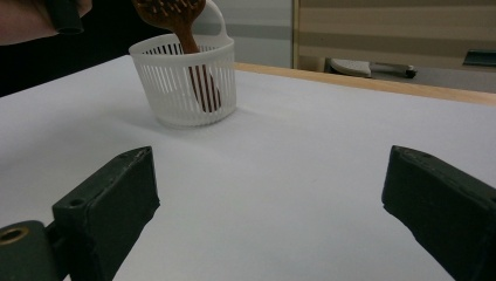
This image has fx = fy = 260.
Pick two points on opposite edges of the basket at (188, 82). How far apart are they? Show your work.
Actual size ~ 12.4 cm
Edges: (144, 91), (233, 51)
Apparent size = sqrt((233 - 144)**2 + (91 - 51)**2) = 98 px
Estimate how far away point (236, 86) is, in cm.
43.3
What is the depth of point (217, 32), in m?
1.65
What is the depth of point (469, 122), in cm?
29.0
